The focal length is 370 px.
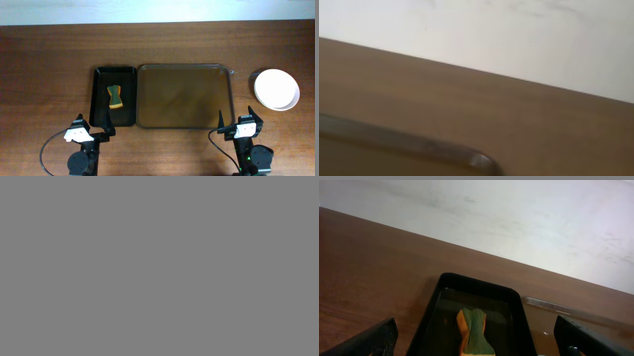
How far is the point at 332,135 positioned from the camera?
38.8cm

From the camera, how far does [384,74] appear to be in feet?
1.81

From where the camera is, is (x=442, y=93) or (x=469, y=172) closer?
(x=469, y=172)

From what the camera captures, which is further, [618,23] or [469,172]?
[618,23]

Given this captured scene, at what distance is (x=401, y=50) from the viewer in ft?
2.10

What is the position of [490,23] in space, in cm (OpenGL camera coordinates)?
(2.3, 10.8, -61.4)

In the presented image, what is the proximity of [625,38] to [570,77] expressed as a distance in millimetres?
108

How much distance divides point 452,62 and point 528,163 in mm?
279

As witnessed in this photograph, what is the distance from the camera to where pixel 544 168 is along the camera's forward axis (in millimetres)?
423

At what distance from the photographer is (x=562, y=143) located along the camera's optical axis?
48.1cm

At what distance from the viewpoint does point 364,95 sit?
48.4 centimetres

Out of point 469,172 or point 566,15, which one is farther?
point 566,15

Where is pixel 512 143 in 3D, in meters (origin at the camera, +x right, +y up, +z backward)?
(0.045, -0.070, -0.455)

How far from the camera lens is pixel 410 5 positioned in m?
0.61

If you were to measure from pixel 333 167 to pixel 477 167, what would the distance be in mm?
148

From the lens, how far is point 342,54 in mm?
585

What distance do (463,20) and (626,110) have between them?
312mm

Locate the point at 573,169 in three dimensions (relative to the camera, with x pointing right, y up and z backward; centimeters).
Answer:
(11.5, -9.8, -43.4)

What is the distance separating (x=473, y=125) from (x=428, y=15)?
0.23 meters

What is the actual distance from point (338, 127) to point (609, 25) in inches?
17.50

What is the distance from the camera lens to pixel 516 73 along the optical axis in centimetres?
64.9
